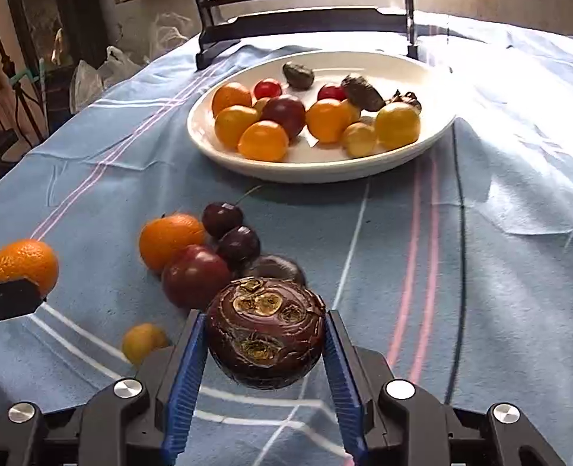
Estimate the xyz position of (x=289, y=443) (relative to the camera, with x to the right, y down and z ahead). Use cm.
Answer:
(0.2, 9.2, 14.0)

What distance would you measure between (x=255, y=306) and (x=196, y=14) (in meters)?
1.479

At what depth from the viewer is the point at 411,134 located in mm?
266

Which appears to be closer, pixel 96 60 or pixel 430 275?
pixel 430 275

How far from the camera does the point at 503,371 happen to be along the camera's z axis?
0.148 metres

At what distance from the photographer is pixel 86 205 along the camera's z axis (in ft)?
1.021

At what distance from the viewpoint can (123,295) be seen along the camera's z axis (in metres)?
0.226

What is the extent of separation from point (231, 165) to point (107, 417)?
22.1 cm

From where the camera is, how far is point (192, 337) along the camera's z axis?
4.09 inches

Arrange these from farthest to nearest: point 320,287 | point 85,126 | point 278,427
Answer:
point 85,126 → point 320,287 → point 278,427

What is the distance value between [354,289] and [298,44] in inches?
19.33

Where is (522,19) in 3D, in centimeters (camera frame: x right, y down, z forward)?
(77.8, -68.3, 85.0)

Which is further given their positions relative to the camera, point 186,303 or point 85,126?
point 85,126

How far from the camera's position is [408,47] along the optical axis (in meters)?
0.452

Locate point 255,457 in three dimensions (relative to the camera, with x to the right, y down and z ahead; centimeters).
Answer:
(-1.2, 9.5, 13.4)

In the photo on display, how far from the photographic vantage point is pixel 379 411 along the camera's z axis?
0.076 meters

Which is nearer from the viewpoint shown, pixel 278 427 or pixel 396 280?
pixel 278 427

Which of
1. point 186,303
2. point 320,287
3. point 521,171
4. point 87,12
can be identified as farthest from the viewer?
point 87,12

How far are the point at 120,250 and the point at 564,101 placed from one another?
0.519 m

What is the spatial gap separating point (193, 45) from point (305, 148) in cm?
49.3

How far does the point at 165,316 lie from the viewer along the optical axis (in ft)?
0.690

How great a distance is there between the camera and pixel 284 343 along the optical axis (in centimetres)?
10.9

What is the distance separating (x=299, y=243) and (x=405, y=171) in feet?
0.354
